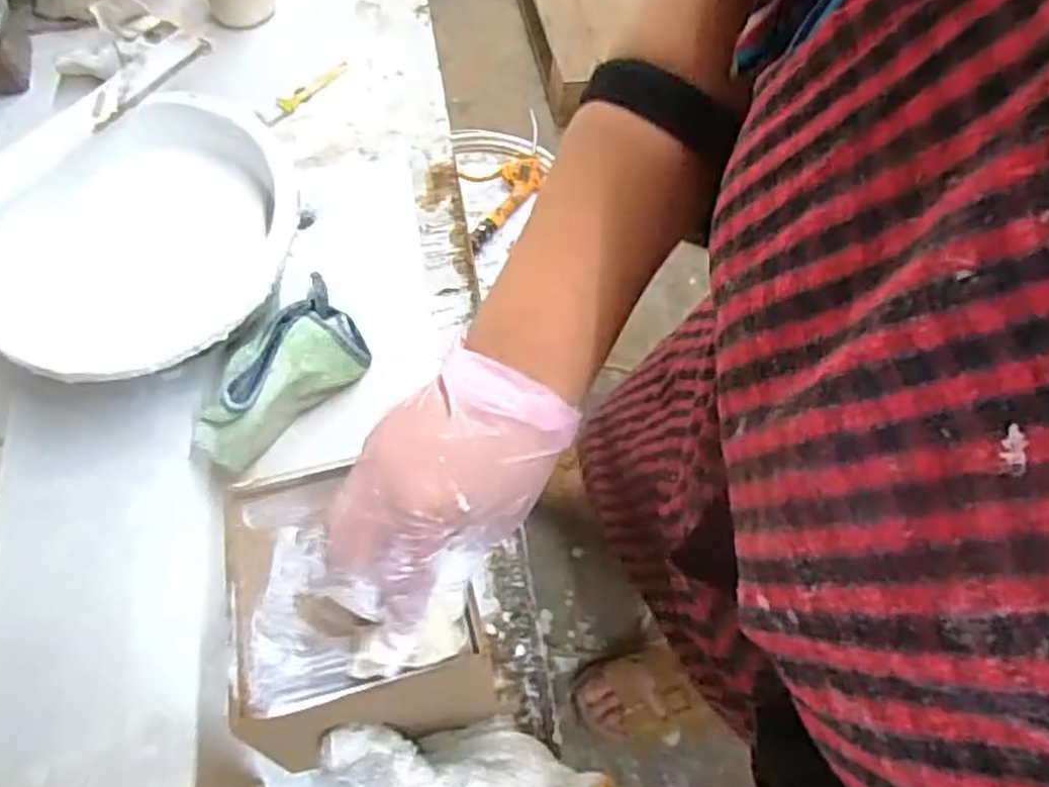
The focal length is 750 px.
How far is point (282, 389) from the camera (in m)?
0.469
